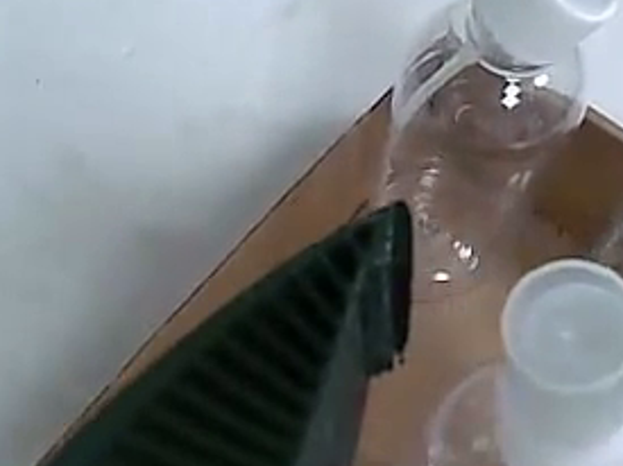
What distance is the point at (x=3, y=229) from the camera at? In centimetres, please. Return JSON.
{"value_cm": 32.1}
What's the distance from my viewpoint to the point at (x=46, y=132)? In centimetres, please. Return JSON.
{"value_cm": 33.9}
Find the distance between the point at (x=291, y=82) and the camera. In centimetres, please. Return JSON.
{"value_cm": 35.6}
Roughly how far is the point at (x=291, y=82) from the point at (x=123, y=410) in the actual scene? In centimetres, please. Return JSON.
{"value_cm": 26.3}
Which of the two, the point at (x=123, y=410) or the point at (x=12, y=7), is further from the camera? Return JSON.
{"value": "point at (x=12, y=7)"}
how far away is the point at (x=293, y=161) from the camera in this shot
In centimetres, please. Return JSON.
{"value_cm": 33.9}
